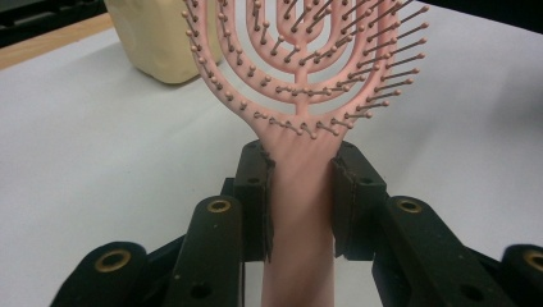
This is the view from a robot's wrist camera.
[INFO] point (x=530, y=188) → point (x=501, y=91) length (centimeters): 13
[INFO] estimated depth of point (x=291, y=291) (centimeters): 8
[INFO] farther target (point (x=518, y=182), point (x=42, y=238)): point (x=518, y=182)
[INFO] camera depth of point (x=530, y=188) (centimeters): 21
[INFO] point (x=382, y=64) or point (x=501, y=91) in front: point (x=382, y=64)
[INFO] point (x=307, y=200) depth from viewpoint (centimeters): 9
